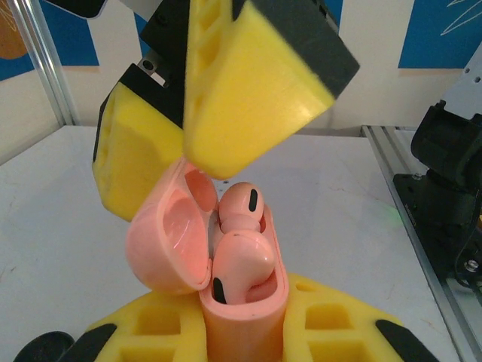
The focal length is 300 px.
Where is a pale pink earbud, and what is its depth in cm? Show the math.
Pixel: (243, 264)
Endpoints: (212, 267), (273, 267)
Size in the image = 273 − 212 = 61 px
Actual size ≈ 1.5 cm
Distance from the camera = focal length × actual size / size in the image = 300 × 1.5 / 61 = 7.4 cm
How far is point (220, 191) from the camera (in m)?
0.470
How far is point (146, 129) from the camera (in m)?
0.134
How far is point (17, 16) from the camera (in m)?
0.628
